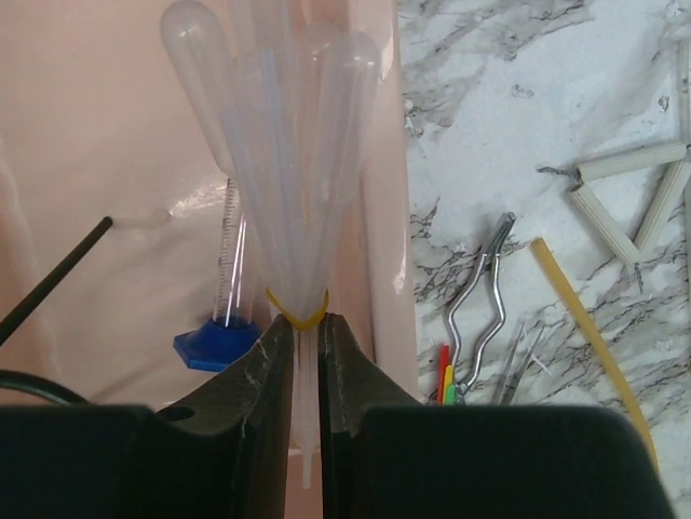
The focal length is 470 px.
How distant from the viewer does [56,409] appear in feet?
0.110

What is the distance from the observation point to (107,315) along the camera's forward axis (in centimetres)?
26.4

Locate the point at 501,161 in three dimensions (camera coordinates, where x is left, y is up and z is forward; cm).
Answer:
(-8.5, 5.3, 25.8)

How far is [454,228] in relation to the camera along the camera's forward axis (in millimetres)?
266

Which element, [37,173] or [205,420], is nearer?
[205,420]

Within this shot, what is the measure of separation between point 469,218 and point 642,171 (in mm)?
100

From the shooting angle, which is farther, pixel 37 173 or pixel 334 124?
pixel 37 173

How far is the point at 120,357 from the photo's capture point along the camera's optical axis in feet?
0.888

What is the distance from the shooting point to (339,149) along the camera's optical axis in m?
0.131

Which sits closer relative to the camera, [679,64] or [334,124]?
[334,124]

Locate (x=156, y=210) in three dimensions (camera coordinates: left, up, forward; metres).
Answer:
(0.103, 0.027, 0.250)

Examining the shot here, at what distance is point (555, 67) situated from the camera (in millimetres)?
248

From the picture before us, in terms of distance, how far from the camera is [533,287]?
0.278 m

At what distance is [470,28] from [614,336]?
0.201m

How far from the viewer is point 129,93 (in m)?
0.234

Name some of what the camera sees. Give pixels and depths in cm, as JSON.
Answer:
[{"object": "white pipe triangle", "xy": [627, 189], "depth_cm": 26.6}, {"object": "pink tub", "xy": [34, 162], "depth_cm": 23.9}, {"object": "blue-based cylinder", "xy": [222, 341], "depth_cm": 23.2}]

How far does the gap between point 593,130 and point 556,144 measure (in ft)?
0.069

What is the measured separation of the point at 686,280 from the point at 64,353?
372 mm
